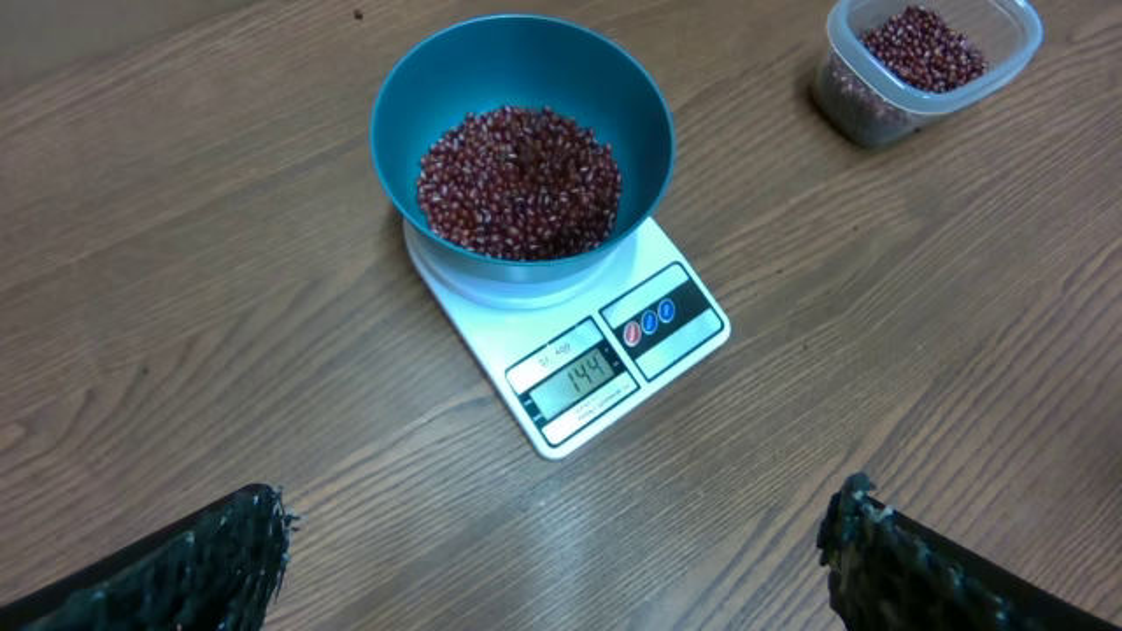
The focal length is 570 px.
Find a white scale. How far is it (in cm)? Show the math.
Location: (582, 340)
Opposite edges: (471, 349), (654, 222)
Size in pixels = √((654 − 471)² + (349 − 222)²) = 223 px
Physical size ≈ 15.0 cm
Distance = focal length × physical size ÷ size in pixels = 570 × 15.0 ÷ 223 = 38.3 cm
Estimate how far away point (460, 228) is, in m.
0.340
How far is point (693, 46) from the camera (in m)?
0.484
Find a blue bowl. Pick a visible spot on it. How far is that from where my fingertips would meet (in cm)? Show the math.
Where the fingertips would meet: at (557, 519), depth ≈ 9.5 cm
Blue bowl: at (504, 60), depth ≈ 35.7 cm
Forward = object depth − fingertip depth = 35.7 − 9.5 = 26.2 cm
Right of the fingertips ≈ -3.6 cm
Down from the fingertips ≈ -19.6 cm
Total distance = √(forward² + right² + down²) = √(26.2² + (-3.6)² + (-19.6)²) = 32.9 cm
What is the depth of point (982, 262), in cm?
43.3
